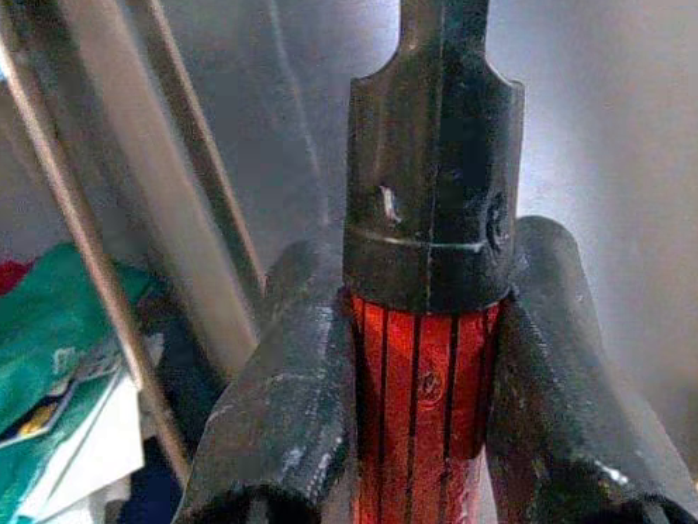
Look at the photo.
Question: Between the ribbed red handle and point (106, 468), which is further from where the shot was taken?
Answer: The more distant is point (106, 468).

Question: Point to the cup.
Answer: I can't spot any cup.

